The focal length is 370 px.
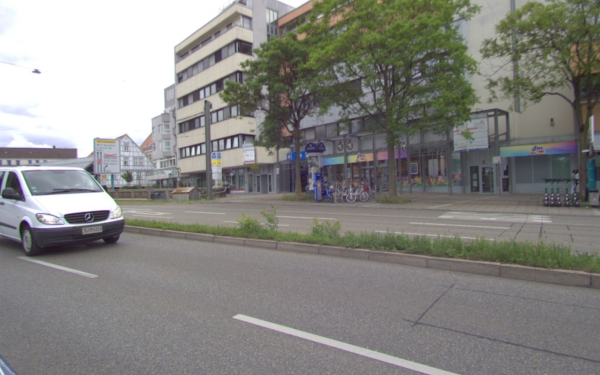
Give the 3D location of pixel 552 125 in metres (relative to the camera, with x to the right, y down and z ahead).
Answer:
(18.77, -4.51, 28.05)

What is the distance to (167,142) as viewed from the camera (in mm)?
63372

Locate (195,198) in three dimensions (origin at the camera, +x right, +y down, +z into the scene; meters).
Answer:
(-8.72, 0.86, 30.37)

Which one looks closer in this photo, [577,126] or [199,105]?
[577,126]

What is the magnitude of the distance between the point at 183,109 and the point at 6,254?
5062 centimetres

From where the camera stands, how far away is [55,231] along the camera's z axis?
7.94 metres

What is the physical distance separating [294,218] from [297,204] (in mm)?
7999

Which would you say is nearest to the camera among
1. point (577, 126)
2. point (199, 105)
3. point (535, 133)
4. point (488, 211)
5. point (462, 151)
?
point (488, 211)

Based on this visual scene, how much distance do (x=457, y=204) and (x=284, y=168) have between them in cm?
2389

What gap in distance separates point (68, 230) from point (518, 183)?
28572 mm

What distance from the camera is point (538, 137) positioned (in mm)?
28504

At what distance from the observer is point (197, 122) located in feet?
183

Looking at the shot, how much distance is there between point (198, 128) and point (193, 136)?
3054 mm

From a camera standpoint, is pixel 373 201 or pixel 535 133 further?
pixel 535 133

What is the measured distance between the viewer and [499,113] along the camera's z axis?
28320 millimetres

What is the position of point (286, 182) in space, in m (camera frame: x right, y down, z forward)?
(-1.63, -0.55, 44.55)

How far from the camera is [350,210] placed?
20.0 m

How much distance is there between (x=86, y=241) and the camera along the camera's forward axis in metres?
9.11

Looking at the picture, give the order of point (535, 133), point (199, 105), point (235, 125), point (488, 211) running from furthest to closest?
point (199, 105) > point (235, 125) > point (535, 133) > point (488, 211)

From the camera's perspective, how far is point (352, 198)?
22801 mm

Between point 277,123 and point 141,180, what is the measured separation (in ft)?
175

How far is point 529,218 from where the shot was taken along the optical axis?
50.0ft

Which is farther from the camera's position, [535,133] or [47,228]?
[535,133]
